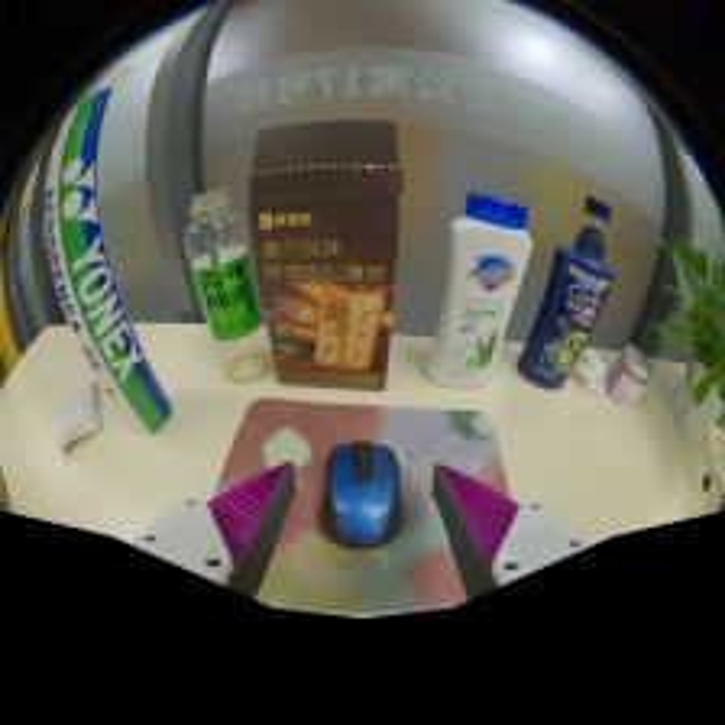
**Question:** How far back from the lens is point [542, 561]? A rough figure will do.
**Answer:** 6 centimeters

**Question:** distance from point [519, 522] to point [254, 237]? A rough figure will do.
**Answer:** 25 centimeters

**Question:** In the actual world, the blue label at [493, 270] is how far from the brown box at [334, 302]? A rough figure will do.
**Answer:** 14 centimeters

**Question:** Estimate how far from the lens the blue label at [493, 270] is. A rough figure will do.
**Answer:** 22 centimeters

